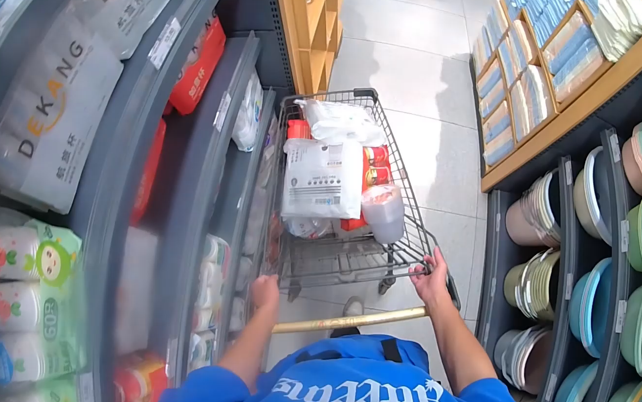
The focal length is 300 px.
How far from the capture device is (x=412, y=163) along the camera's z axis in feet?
6.005

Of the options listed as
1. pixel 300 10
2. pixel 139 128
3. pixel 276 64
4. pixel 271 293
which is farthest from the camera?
pixel 276 64

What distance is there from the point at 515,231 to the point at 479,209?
14.11 inches

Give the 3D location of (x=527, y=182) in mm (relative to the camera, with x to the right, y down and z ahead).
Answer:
(1081, -116, 1310)

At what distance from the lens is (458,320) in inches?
21.07

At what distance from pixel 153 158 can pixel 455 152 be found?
1.730 meters

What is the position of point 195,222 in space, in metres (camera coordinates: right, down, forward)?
(-0.290, 0.047, 0.655)

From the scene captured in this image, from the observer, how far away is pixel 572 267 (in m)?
0.890

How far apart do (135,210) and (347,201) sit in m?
0.617

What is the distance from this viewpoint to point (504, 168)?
144.1 cm

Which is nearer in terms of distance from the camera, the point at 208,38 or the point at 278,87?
the point at 208,38

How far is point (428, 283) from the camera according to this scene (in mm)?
673

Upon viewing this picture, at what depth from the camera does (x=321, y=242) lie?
4.215ft

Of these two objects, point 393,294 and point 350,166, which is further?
point 393,294

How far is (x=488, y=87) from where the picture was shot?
66.13 inches

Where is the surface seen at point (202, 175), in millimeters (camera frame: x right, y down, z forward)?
(-279, -62, 673)

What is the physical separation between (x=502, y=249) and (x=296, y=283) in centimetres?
119.1

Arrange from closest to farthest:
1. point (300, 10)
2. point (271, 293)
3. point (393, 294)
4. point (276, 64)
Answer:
point (271, 293)
point (300, 10)
point (276, 64)
point (393, 294)

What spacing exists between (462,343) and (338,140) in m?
0.714

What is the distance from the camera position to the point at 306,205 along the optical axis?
1.008m

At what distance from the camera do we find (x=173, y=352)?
0.584 metres

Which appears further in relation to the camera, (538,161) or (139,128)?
(538,161)

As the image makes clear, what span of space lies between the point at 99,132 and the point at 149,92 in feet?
0.398
